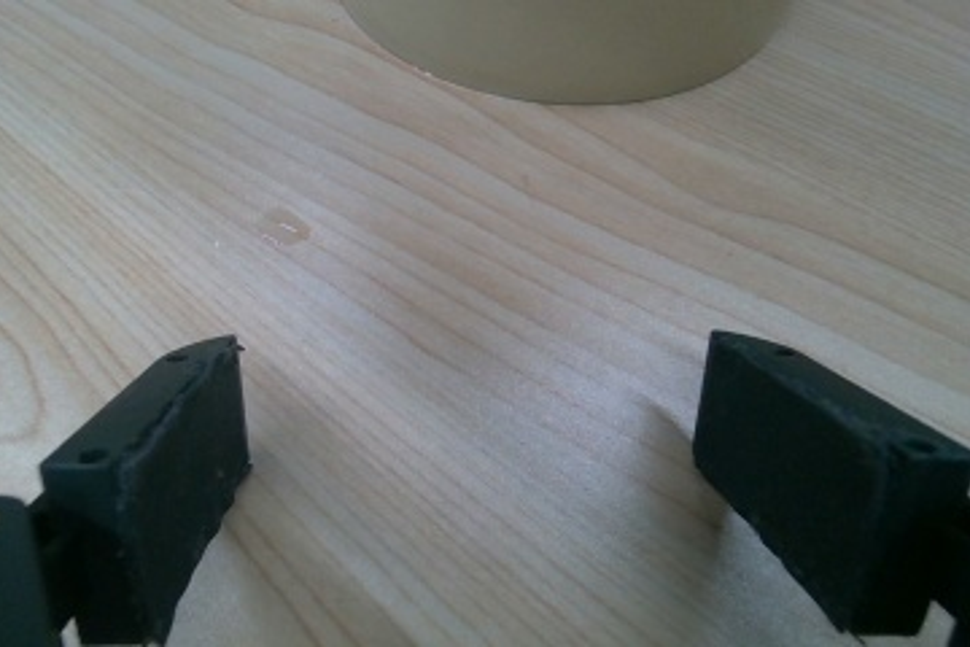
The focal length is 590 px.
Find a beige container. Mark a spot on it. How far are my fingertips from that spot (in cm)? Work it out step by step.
Where the fingertips would meet: at (468, 357), depth ~ 11.2 cm
Beige container: at (540, 49), depth ~ 13.3 cm
Forward = object depth - fingertip depth = 13.3 - 11.2 = 2.1 cm
Right of the fingertips ~ 1.8 cm
Down from the fingertips ~ -6.9 cm
Total distance = sqrt(forward**2 + right**2 + down**2) = sqrt(2.1**2 + 1.8**2 + (-6.9)**2) = 7.4 cm
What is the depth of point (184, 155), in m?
0.136
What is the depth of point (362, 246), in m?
0.123
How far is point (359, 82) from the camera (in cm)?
14.7
